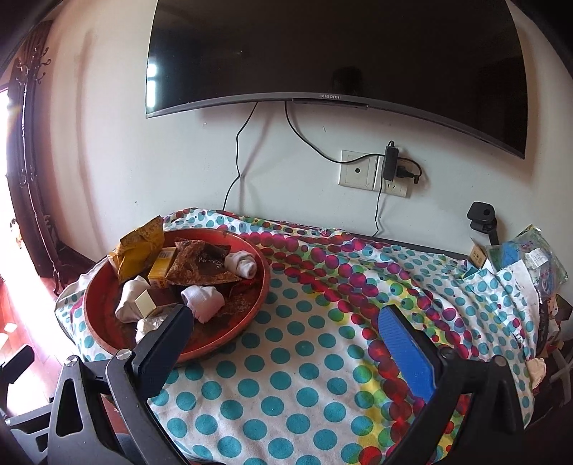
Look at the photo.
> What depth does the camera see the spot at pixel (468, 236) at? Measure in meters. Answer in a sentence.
The spot at pixel (468, 236) lies at roughly 0.453 meters from the camera.
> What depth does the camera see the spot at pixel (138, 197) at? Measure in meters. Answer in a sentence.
The spot at pixel (138, 197) lies at roughly 0.711 meters from the camera.
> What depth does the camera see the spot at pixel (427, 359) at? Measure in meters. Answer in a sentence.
The spot at pixel (427, 359) lies at roughly 0.060 meters from the camera.
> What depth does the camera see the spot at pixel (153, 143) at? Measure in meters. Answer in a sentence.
The spot at pixel (153, 143) lies at roughly 0.582 meters from the camera.
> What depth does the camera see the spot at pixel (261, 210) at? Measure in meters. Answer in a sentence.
The spot at pixel (261, 210) lies at roughly 0.596 meters from the camera.
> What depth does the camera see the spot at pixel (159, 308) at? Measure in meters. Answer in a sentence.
The spot at pixel (159, 308) lies at roughly 0.249 meters from the camera.
